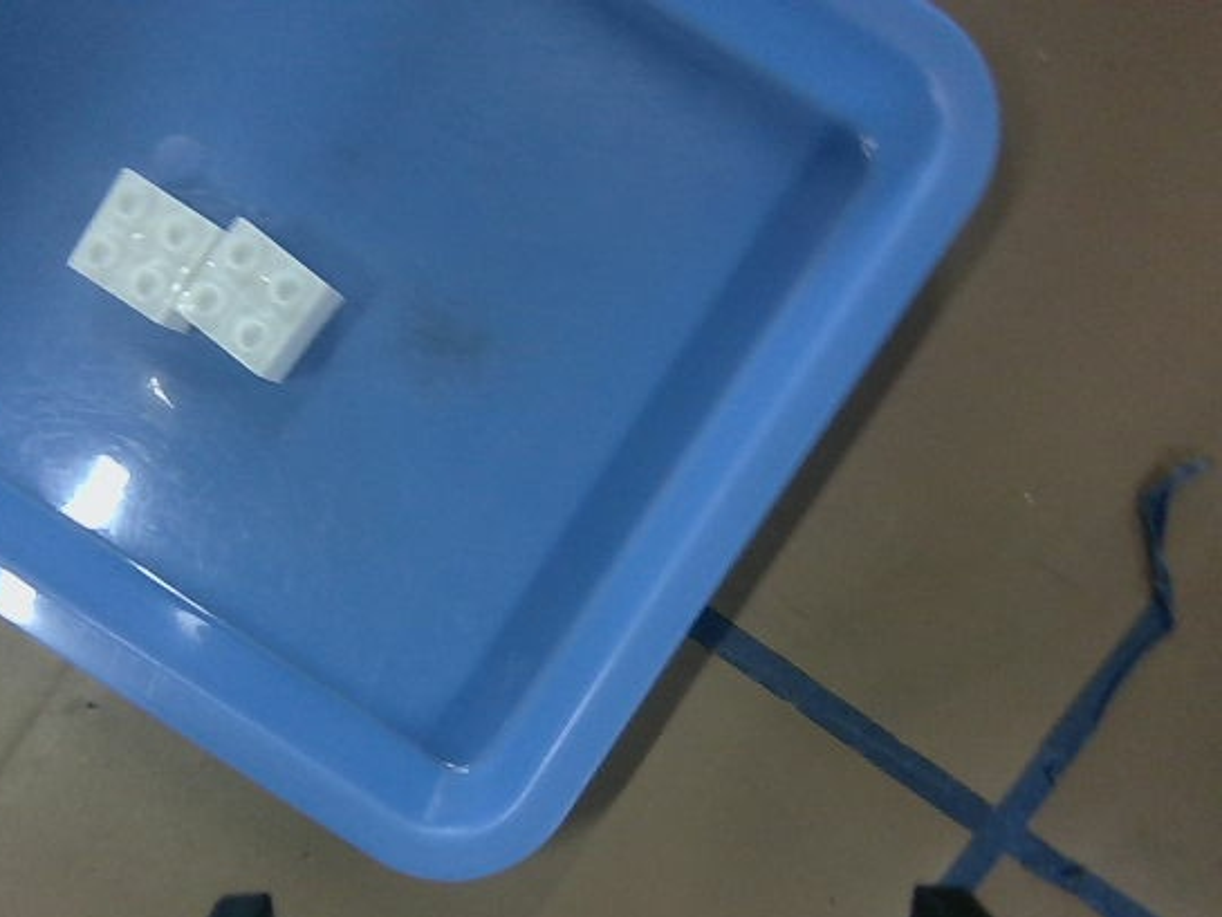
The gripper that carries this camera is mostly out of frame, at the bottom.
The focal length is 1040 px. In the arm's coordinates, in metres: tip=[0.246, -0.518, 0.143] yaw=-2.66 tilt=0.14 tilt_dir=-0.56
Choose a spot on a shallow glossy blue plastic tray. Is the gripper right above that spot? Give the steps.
Shallow glossy blue plastic tray: pixel (626, 236)
Going straight down, the gripper lands at: (587, 757)
Offset right in the picture ≈ 0.016 m
Offset up in the picture ≈ 0.144 m
Picture right, in the arm's axes = (cos(yaw), sin(yaw)) = (cos(-2.66), sin(-2.66)) = (-0.886, -0.463)
Picture up, in the arm's axes = (-sin(yaw), cos(yaw)) = (0.463, -0.886)
Move = offset right × picture right + offset up × picture up = 0.016 × (-0.886, -0.463) + 0.144 × (0.463, -0.886) = (0.052, -0.135) m
Target = tip + move = (0.246, -0.518) + (0.052, -0.135) = (0.298, -0.653) m
Distance to move = √(0.052² + (-0.135)²) = 0.145 m
Lined up (within 0.02 m)? 0.145 ≥ 0.02, so no
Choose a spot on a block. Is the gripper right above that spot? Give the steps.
Block: pixel (142, 245)
Going straight down, the gripper lands at: (587, 757)
Offset right in the picture ≈ -0.120 m
Offset up in the picture ≈ 0.143 m
Picture right, in the arm's axes = (cos(yaw), sin(yaw)) = (cos(-2.66), sin(-2.66)) = (-0.886, -0.463)
Picture up, in the arm's axes = (-sin(yaw), cos(yaw)) = (0.463, -0.886)
Move = offset right × picture right + offset up × picture up = -0.120 × (-0.886, -0.463) + 0.143 × (0.463, -0.886) = (0.173, -0.071) m
Target = tip + move = (0.246, -0.518) + (0.173, -0.071) = (0.419, -0.589) m
Distance to move = √(0.173² + (-0.071)²) = 0.187 m
Lined up (within 0.02 m)? 0.187 ≥ 0.02, so no
